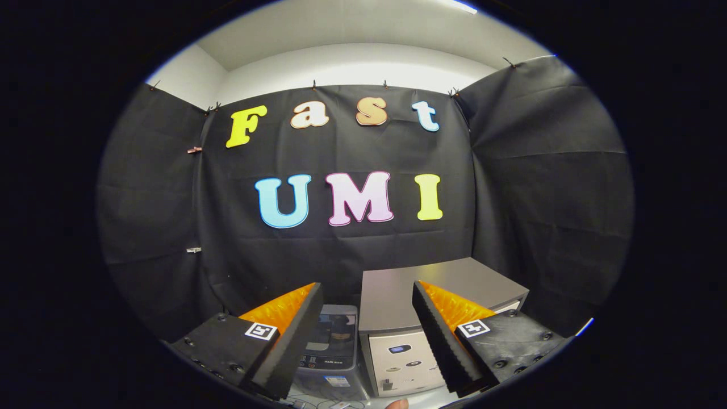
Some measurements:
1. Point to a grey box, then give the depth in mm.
(x=395, y=297), 399mm
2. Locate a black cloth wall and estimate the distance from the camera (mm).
(x=341, y=255), 964mm
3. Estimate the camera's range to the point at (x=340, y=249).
roughly 964mm
